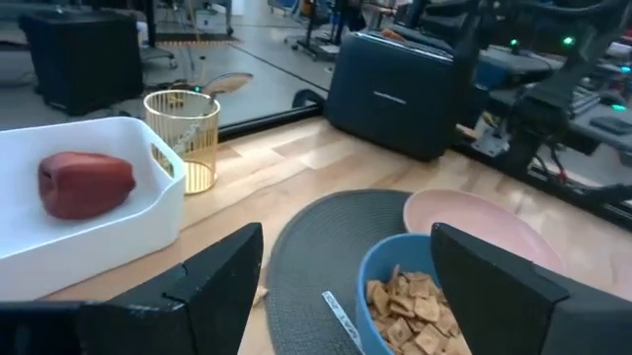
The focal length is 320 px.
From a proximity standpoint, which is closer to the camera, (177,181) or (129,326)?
(129,326)

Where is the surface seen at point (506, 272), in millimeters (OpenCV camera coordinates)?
(41, 20, 70)

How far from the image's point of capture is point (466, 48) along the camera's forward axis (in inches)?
18.37

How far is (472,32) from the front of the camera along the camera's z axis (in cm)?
45.3

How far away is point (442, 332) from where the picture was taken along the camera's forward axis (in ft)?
0.819

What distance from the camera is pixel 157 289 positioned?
0.063 m

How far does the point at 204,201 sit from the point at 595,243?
0.575m

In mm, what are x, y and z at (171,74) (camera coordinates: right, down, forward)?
(-1327, -958, 2862)

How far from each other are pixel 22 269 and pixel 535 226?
1.981 ft

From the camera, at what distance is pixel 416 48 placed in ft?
1.722

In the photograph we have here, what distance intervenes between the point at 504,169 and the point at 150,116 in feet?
2.026

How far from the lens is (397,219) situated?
0.428 metres

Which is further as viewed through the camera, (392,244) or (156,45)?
(156,45)

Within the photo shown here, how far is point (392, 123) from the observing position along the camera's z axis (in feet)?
1.857

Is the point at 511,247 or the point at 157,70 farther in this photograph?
the point at 157,70

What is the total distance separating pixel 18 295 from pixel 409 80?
1.753 feet

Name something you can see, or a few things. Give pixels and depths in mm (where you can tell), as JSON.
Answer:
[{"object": "glass", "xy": [183, 138]}, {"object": "red apple", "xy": [85, 182], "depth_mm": 291}, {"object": "thin silvery strip", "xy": [336, 311], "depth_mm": 292}]

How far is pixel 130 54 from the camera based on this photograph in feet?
7.107
